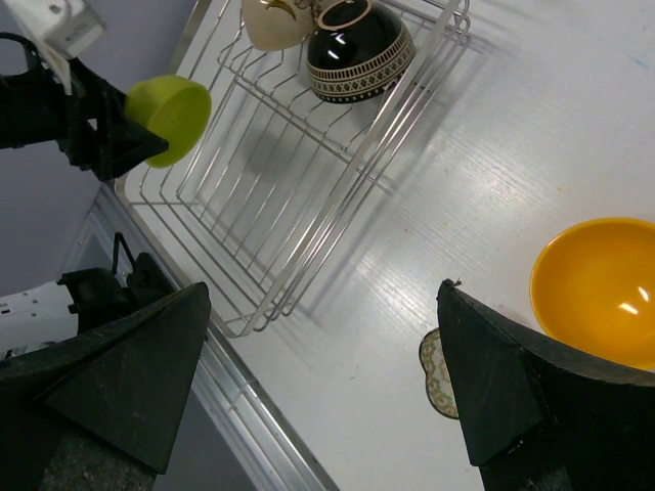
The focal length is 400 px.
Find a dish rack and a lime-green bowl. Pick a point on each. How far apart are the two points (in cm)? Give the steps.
Dish rack: at (247, 217), depth ≈ 56.3 cm
Lime-green bowl: at (169, 104), depth ≈ 42.2 cm
Offset across the image ≈ 12.1 cm
Depth offset = 56.3 - 42.2 = 14.1 cm
Distance = √(offset across the image² + depth offset²) = √(12.1² + 14.1²) = 18.6 cm
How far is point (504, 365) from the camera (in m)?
0.089
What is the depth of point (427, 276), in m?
0.423
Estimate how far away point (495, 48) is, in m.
0.401
